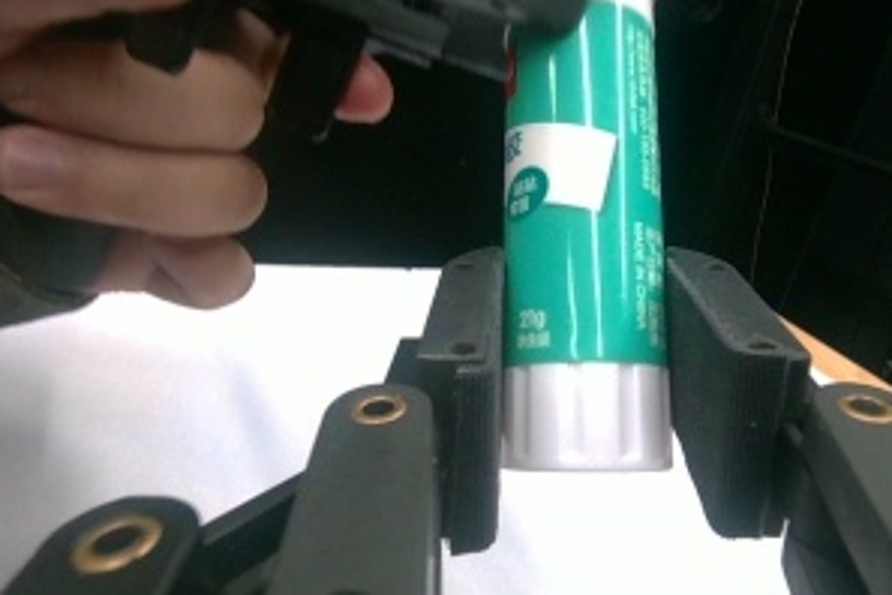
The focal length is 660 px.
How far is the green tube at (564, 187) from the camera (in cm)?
9.5
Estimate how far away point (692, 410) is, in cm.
8.3
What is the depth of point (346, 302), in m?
0.390
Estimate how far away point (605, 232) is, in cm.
8.9
